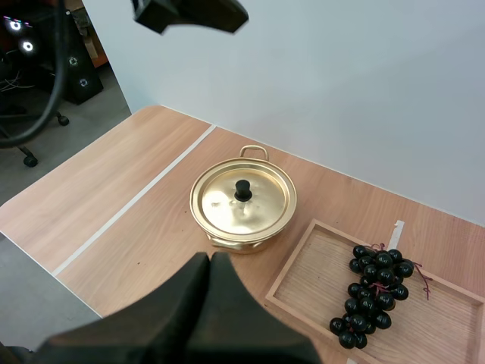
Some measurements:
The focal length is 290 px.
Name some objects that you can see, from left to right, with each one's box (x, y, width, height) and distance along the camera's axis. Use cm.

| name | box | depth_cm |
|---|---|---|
| black computer tower | [2, 5, 101, 99] | 210.8 |
| gold pot | [190, 146, 107, 107] | 45.6 |
| wooden tray | [266, 220, 219, 144] | 42.9 |
| black grape bunch | [330, 245, 88, 104] | 37.7 |

